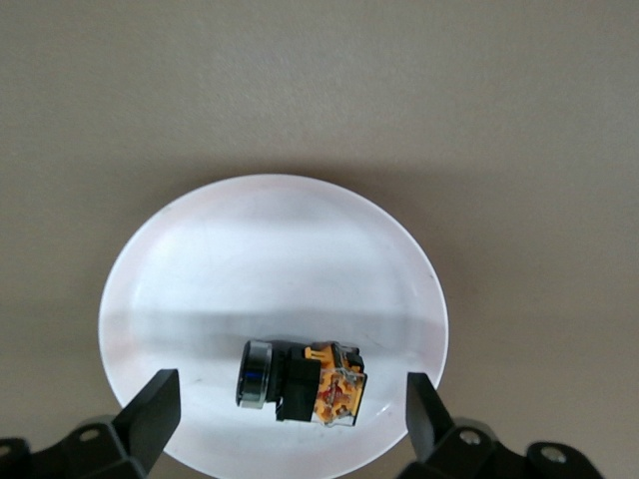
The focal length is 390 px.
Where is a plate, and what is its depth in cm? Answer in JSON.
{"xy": [258, 256], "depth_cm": 21.2}
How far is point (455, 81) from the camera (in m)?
0.195
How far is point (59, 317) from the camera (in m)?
0.220
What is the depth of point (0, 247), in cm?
20.8
